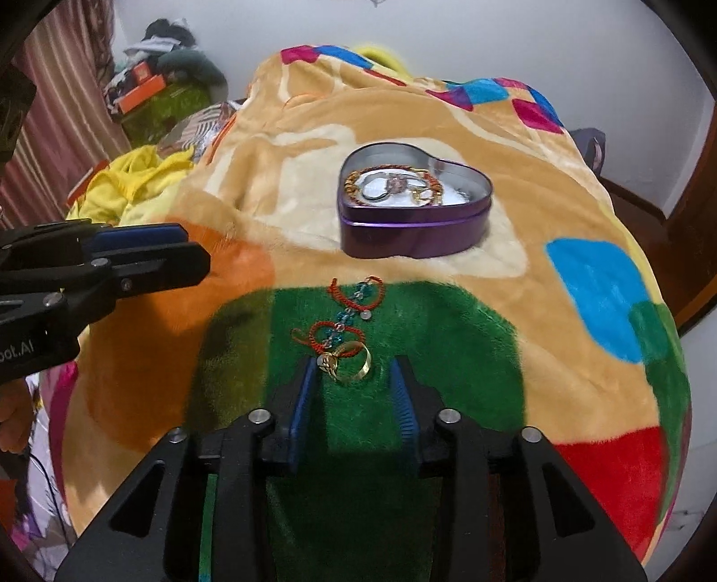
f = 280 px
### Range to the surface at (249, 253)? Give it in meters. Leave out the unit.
0.168

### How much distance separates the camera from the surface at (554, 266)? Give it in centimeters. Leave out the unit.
13.9

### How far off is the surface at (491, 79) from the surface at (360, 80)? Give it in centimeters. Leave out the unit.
37.2

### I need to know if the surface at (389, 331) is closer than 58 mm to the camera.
No

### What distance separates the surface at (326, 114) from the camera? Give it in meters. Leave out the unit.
0.258

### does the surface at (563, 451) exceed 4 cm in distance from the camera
Yes

